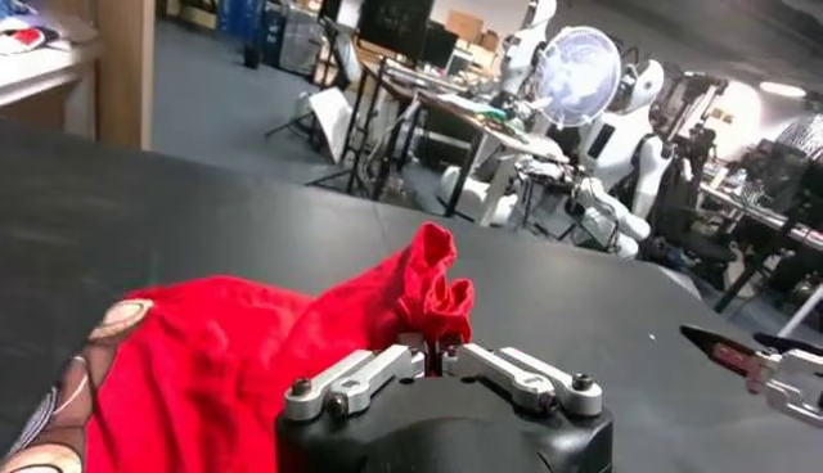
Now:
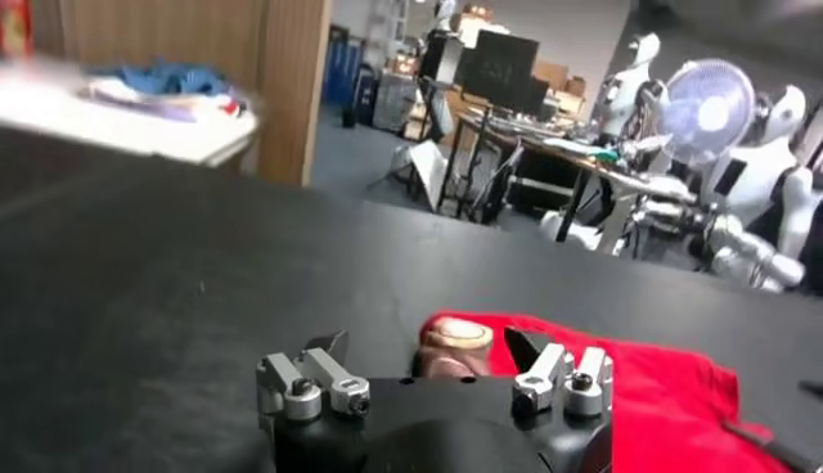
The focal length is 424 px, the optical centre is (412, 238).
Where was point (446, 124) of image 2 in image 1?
[353, 70]
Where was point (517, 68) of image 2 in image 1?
[413, 17]
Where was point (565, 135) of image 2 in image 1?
[467, 91]
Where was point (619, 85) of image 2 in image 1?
[518, 43]
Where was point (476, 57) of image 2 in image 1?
[372, 0]
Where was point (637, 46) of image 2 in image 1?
[535, 5]
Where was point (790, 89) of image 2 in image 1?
[652, 62]
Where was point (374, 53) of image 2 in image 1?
out of view
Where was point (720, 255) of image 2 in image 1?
[589, 212]
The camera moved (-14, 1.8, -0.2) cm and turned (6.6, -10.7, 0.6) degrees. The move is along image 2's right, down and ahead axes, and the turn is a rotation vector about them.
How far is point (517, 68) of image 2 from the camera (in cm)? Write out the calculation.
In image 1: (413, 17)
Lens distortion: small
With the camera's turn undone = (413, 17) rotated by (-6.6, 10.7, -0.6) degrees = (489, 72)
Shift in x = 489 - 517 = -28 px
Pixels from centre = 489 - 412 = 77 px
Depth = (focal length * move right - pixels from centre * move ahead) / shift = (424 * (-14) - 77 * (-0.2)) / (-28) = (-5936 - (-15.4)) / (-28) = -5920.6 / (-28) = 211.5 cm
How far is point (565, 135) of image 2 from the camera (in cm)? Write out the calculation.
In image 1: (467, 91)
Lens distortion: small
With the camera's turn undone = (467, 91) rotated by (-6.6, 10.7, -0.6) degrees = (546, 138)
Shift in x = 546 - 565 = -19 px
Pixels from centre = 546 - 412 = 134 px
Depth = (focal length * move right - pixels from centre * move ahead) / shift = (424 * (-14) - 134 * (-0.2)) / (-19) = (-5936 - (-26.8)) / (-19) = -5909.2 / (-19) = 311.0 cm
